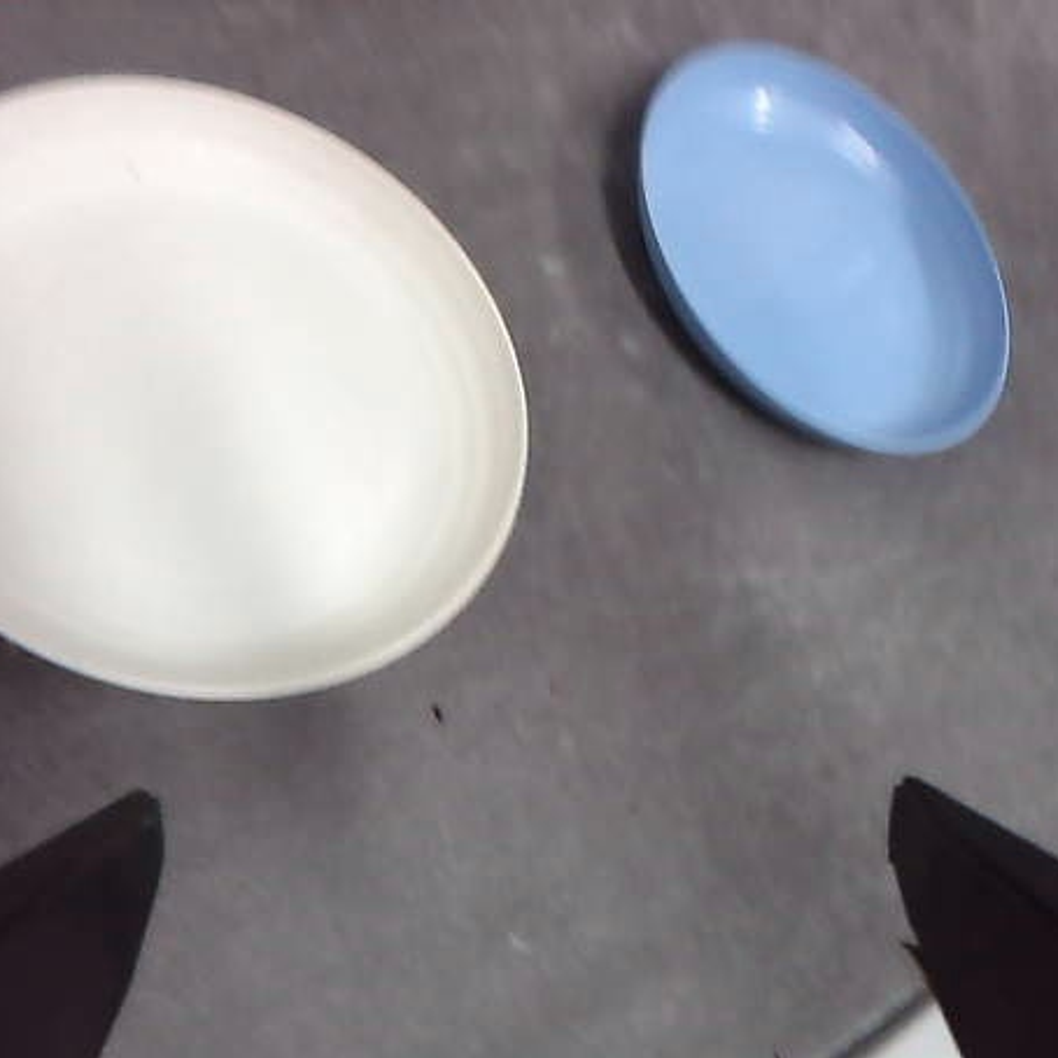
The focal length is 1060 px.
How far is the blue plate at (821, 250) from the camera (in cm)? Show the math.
Physical size ≈ 20.7 cm
Edges: (673, 68), (969, 437)
Size in the image = √((969 − 673)² + (437 − 68)²) = 473 px
Depth = focal length × physical size / size in the image = 1060 × 20.7 / 473 = 46.4 cm
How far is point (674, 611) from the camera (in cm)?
39.1
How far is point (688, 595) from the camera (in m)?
0.397
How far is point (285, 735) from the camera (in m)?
0.313
